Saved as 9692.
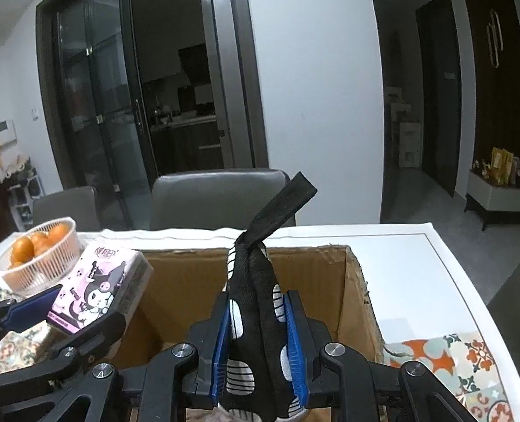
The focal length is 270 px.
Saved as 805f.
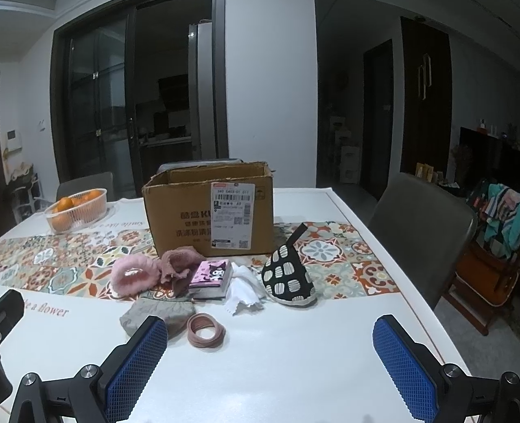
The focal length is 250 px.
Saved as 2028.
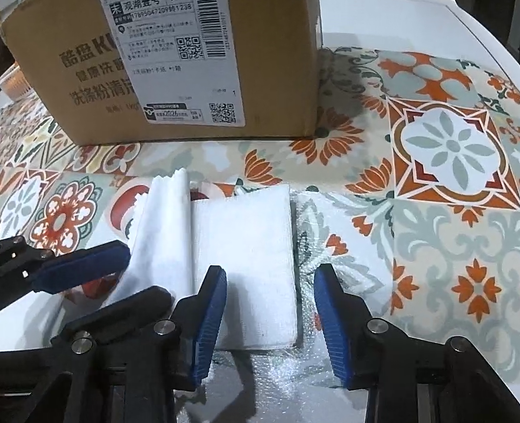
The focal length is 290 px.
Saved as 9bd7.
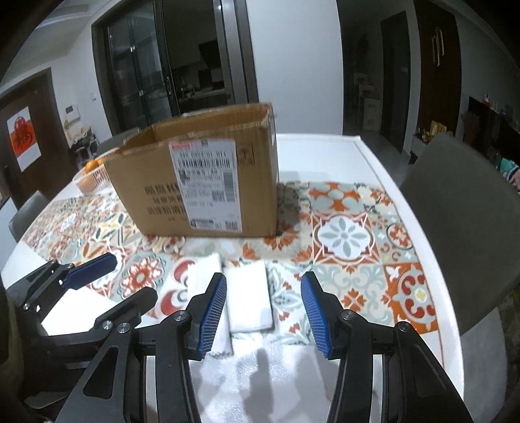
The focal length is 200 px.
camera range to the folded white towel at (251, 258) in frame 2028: 0.13 m
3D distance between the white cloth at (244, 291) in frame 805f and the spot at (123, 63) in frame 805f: 1.98 m
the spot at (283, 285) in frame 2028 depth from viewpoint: 0.12 m
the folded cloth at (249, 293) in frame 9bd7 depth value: 0.21 m
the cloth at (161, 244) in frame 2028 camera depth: 0.15 m
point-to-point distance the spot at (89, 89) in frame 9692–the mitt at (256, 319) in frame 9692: 1.94 m
